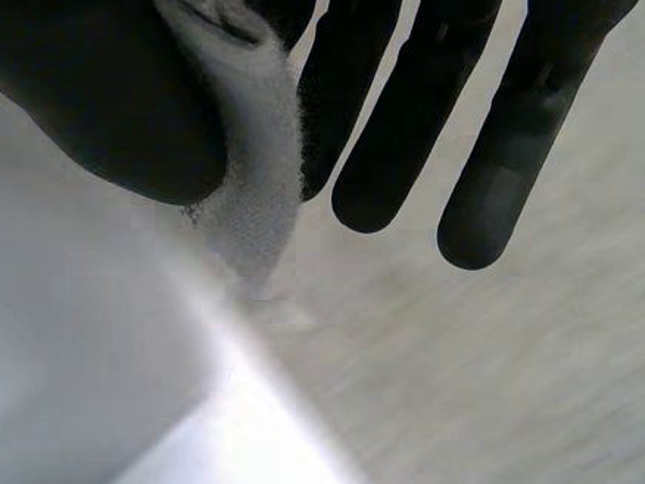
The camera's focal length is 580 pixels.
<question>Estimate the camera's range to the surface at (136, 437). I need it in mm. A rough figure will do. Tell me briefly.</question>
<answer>From where the picture was taken, the surface at (136, 437) is about 435 mm away.</answer>
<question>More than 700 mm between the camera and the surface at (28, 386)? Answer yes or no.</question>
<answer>No</answer>
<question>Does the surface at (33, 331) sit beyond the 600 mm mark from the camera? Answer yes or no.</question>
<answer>No</answer>
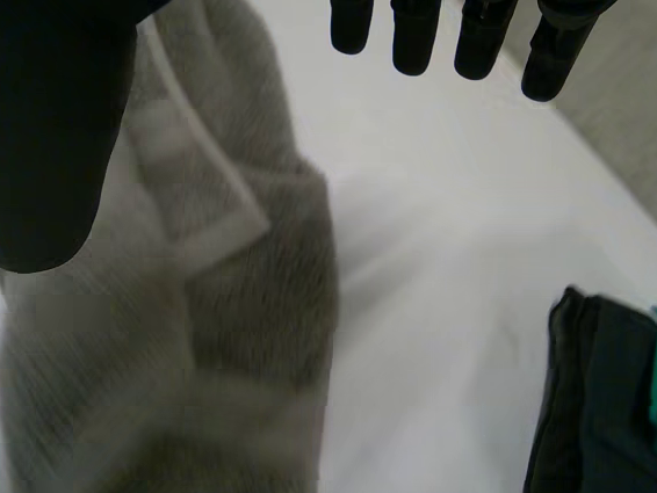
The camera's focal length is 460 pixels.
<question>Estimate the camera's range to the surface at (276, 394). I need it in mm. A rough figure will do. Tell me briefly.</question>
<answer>From where the picture was taken, the surface at (276, 394) is about 240 mm away.</answer>
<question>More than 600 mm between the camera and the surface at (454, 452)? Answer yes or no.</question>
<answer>No</answer>
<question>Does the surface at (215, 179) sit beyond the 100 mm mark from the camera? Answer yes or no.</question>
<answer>Yes</answer>
